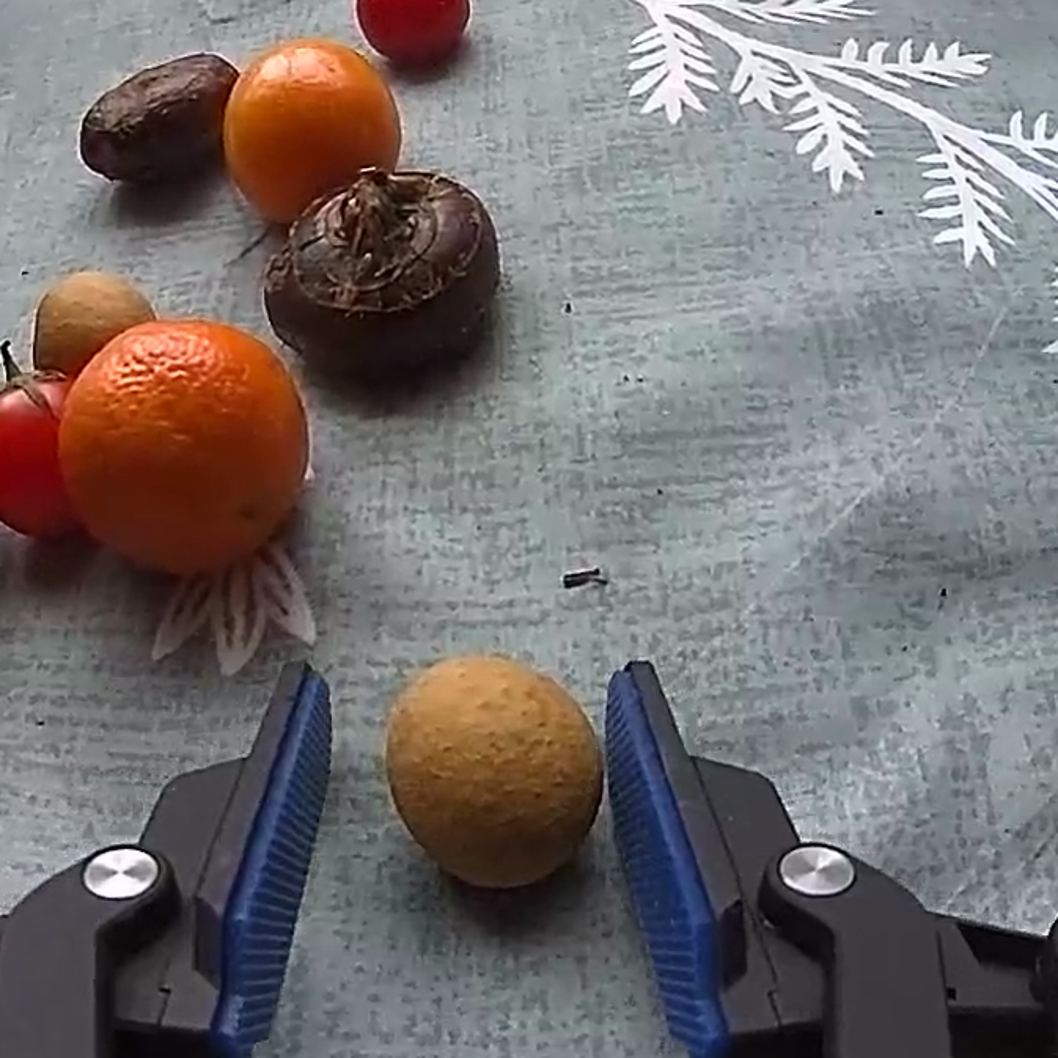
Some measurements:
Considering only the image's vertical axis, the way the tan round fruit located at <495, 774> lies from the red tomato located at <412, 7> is down.
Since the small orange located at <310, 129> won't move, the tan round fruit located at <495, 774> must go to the left in the image to meet it.
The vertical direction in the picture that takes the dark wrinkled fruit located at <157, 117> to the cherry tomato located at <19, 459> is down.
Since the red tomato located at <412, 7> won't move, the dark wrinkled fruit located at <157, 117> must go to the right in the image to meet it.
